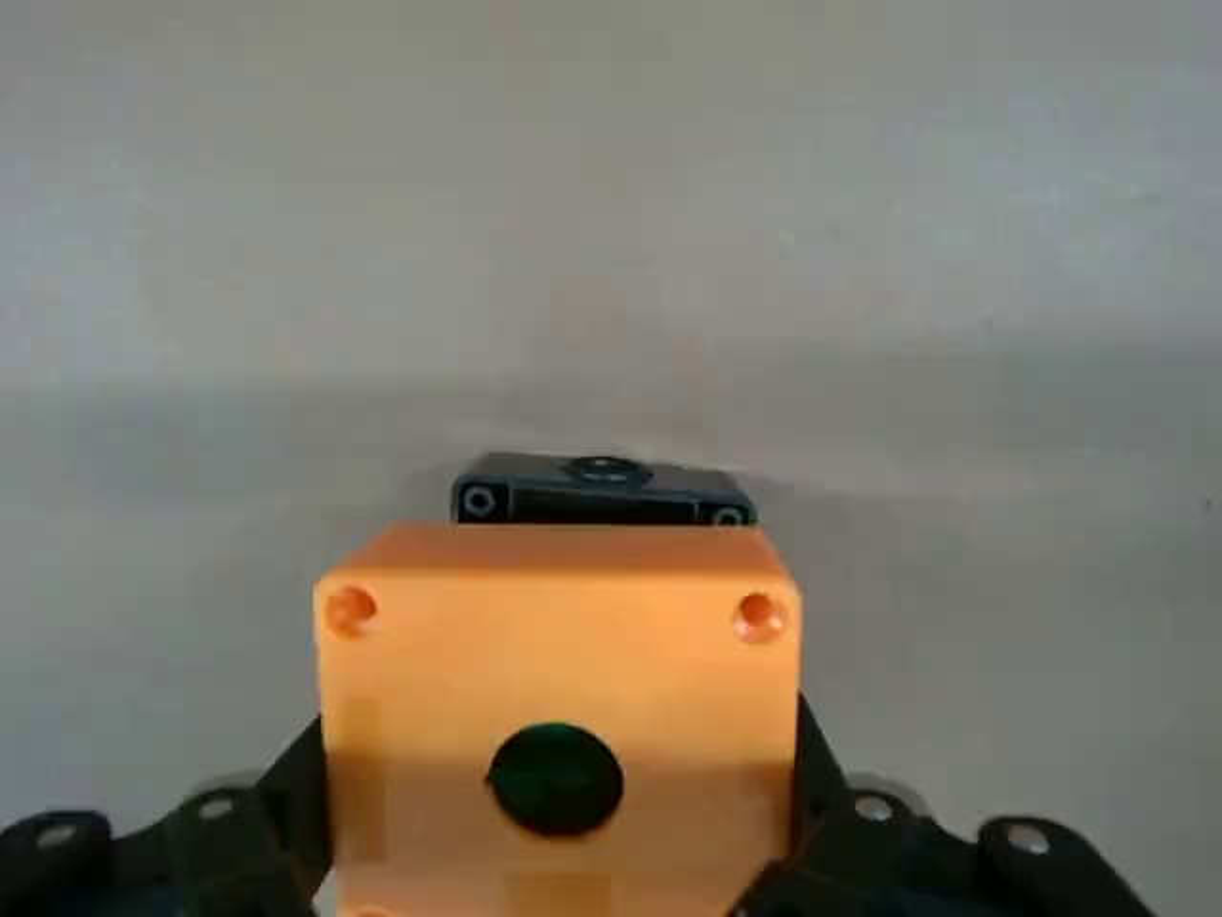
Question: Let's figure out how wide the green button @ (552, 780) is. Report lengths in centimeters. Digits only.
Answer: 2.0

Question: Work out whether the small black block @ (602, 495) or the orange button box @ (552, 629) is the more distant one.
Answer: small black block

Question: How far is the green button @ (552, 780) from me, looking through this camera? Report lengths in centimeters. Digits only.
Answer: 11.7

